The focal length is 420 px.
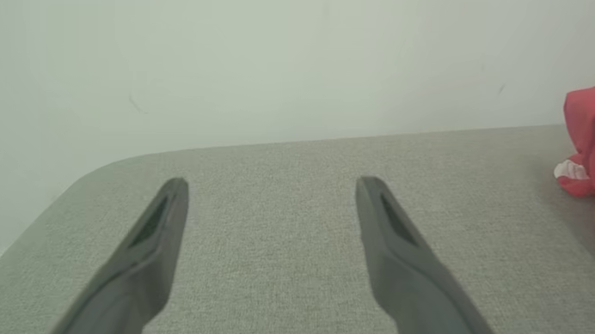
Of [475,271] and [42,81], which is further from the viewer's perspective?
[42,81]

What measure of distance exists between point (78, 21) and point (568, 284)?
0.685 m

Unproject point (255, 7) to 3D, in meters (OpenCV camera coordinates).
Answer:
(-0.062, -0.235, 0.619)

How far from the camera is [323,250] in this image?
32.1cm

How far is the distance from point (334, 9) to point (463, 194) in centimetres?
36.9

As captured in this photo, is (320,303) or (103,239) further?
(103,239)

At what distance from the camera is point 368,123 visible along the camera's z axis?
0.694 metres

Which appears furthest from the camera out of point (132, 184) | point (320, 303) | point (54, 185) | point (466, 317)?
point (54, 185)

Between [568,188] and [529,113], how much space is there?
373 millimetres

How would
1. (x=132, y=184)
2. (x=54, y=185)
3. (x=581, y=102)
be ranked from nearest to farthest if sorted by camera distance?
(x=581, y=102), (x=132, y=184), (x=54, y=185)

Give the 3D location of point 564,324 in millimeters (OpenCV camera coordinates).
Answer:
(158, 94, 253)

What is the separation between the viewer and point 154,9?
61.7 cm

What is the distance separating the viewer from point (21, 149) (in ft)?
2.312

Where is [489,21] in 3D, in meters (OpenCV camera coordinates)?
(0.280, -0.214, 0.634)

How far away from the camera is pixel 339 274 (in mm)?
297

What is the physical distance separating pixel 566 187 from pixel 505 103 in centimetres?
35.6

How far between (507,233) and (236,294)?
20.7cm

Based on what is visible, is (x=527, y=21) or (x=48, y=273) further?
(x=527, y=21)

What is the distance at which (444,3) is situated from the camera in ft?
2.043

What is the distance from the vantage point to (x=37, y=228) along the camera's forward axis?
406mm

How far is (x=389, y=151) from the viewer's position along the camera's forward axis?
0.472m

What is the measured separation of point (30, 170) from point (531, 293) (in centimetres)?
78.0

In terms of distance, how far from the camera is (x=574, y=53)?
656 millimetres
